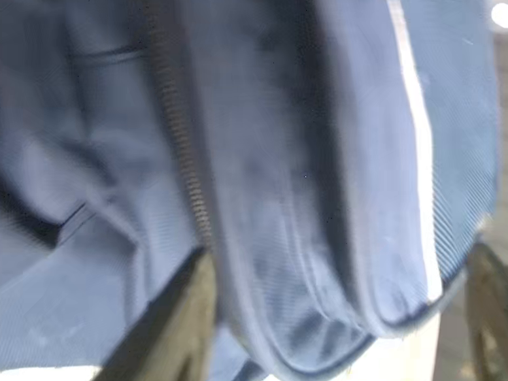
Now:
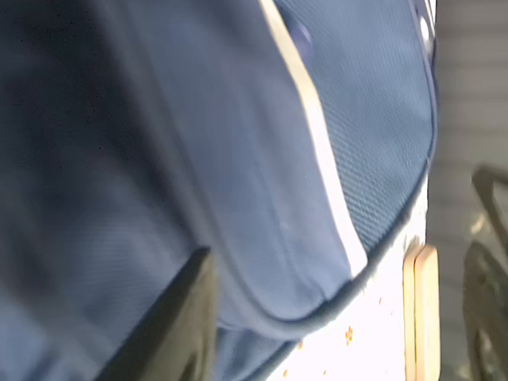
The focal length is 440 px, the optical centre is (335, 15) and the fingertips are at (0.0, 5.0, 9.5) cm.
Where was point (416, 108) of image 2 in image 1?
[486, 164]
